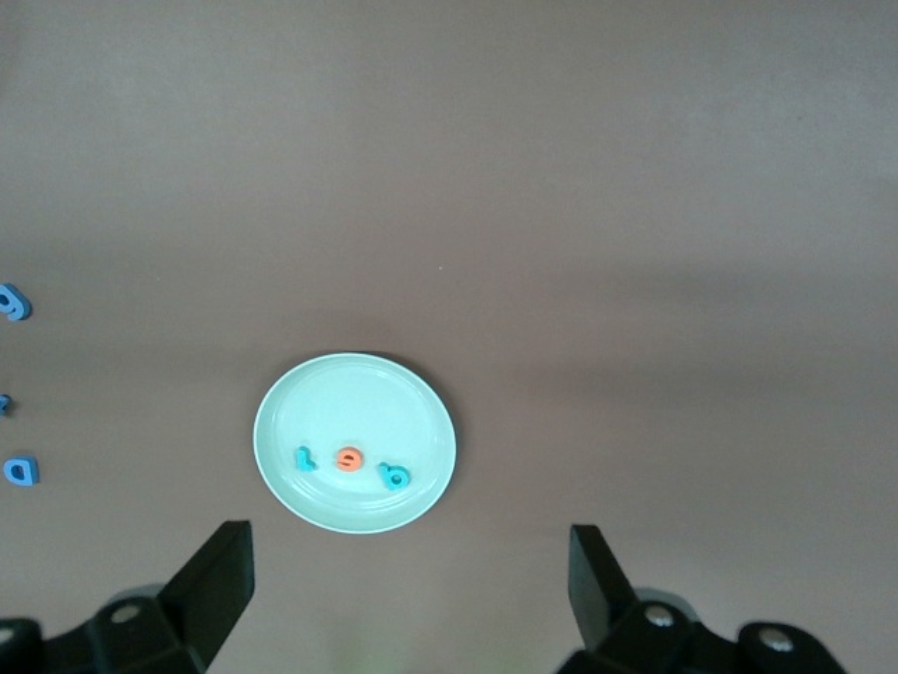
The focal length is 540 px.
Prompt: Where does the blue plate near (x=354, y=438) sit laterally compared with the fingertips? Reply in plain English.
Response: The side offset from the fingertips to the blue plate near (x=354, y=438) works out to 8.5 cm left.

Prompt: Along the approach vector, what's the offset from the TCP to the blue plate near (x=354, y=438)? Reply in plain English.
Response: For the fingertips to be even with the blue plate near (x=354, y=438), the arm must advance 38.1 cm.

